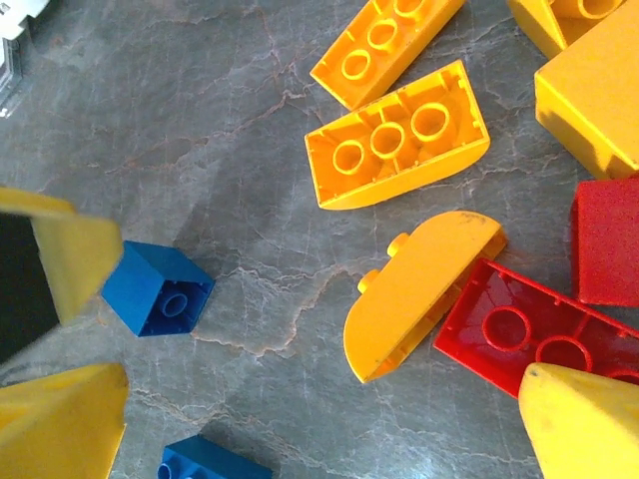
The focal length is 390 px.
Compared with the spot now at the image centre, does the upturned red brick near 534,329 slip out of the picture earlier or later when the camera turns left? Answer: earlier
For a narrow frame that holds only half the photo, left or right, which half should go in so the upturned red brick near 534,329 is included? Answer: right
To push the rounded yellow brick near 419,289 off the nearer of the photo's left and right edges, which side of it do I poke, right or left? Answer: left
